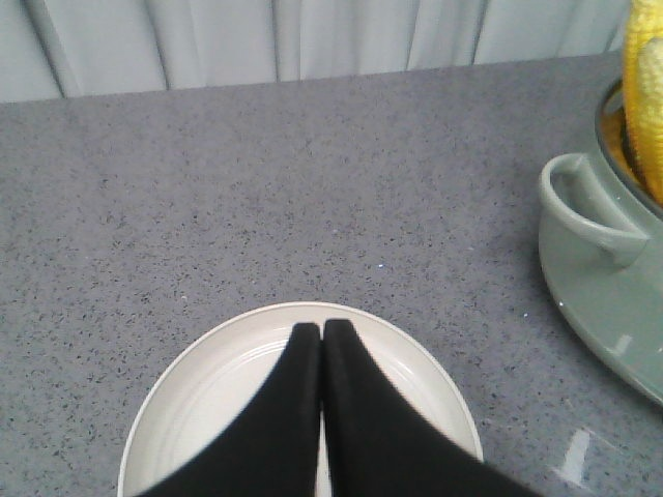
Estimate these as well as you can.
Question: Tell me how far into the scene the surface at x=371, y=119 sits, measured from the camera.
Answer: 56.2 centimetres

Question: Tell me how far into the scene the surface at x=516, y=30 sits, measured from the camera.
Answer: 61.1 centimetres

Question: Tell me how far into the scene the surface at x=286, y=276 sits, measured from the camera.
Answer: 40.5 centimetres

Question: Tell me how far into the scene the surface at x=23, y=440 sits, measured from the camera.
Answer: 32.3 centimetres

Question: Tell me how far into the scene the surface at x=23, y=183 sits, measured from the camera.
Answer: 49.7 centimetres

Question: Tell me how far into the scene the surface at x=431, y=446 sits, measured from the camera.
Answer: 7.0 centimetres

